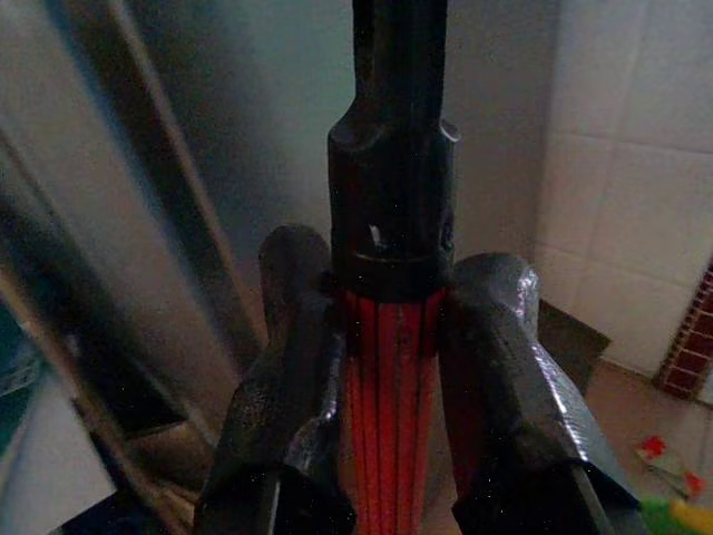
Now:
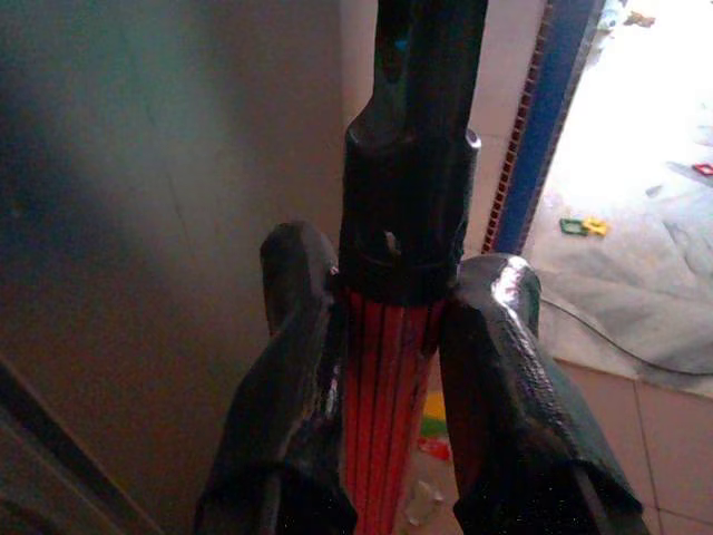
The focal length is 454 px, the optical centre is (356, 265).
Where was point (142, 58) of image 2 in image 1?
hidden
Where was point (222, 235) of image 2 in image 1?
hidden
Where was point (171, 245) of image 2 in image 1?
hidden
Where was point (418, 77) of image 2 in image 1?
on the gripper
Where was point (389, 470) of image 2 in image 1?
on the gripper
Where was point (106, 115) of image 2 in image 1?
hidden
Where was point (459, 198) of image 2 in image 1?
on the gripper
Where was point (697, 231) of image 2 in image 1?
out of view
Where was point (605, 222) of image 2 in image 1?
out of view
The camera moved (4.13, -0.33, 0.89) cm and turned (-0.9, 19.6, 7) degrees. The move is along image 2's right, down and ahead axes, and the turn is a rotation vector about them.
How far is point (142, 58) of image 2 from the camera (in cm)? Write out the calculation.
Match in image 1: hidden, so can't triangulate
Depth by eye ≈ 29.5 cm
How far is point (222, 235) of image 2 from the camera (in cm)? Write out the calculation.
Match in image 1: hidden, so can't triangulate
Depth by eye ≈ 43.0 cm
